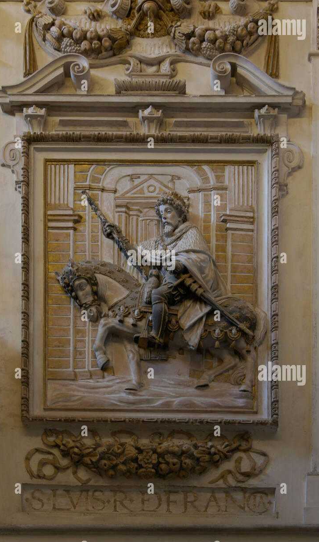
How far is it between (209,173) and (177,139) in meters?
0.33

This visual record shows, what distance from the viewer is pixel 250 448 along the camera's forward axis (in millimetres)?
6437

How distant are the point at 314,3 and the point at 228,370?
9.16 ft

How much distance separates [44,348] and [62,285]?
1.50 feet

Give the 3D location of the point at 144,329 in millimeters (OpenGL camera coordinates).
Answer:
(-103, -405, -6430)

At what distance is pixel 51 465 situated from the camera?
6424mm

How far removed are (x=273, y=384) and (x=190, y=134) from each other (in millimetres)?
1861

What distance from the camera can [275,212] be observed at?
6613 mm

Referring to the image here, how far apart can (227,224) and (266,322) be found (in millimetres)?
747

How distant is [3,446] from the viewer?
6453 mm

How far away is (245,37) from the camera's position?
688 centimetres

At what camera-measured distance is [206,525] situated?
629 cm

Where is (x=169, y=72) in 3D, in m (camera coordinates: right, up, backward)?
(0.07, 1.44, -6.83)

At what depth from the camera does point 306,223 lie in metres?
6.69

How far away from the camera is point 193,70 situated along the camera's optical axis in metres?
6.92

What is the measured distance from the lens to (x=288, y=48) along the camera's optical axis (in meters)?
6.94

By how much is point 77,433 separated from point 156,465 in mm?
598

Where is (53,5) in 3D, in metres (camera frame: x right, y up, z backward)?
(-0.78, 1.94, -6.88)
